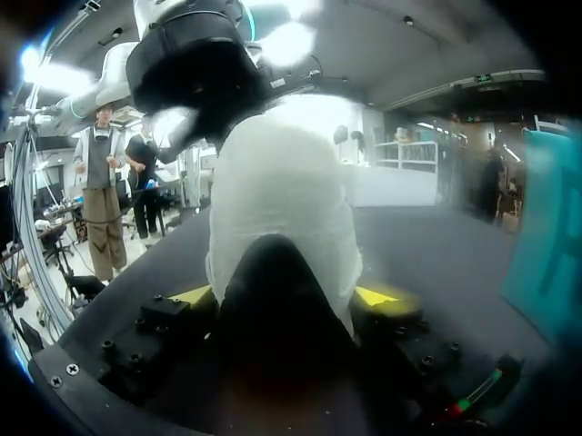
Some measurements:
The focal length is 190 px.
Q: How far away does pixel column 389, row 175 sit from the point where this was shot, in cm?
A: About 42.4 centimeters
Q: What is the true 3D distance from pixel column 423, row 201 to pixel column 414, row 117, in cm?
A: About 480.7 centimeters
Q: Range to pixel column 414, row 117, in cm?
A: About 344.7 centimeters
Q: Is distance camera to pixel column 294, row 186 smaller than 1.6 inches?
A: No
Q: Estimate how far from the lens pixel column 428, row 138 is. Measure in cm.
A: About 247.0 centimeters
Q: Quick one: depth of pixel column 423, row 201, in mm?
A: About 449 millimeters
